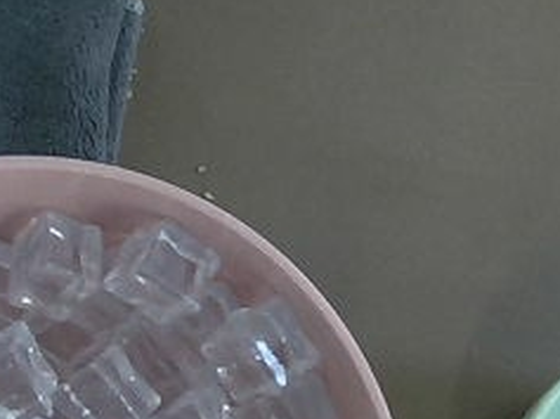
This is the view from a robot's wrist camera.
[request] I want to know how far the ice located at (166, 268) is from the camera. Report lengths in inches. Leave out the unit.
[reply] 11.8
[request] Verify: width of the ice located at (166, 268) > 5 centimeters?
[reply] no
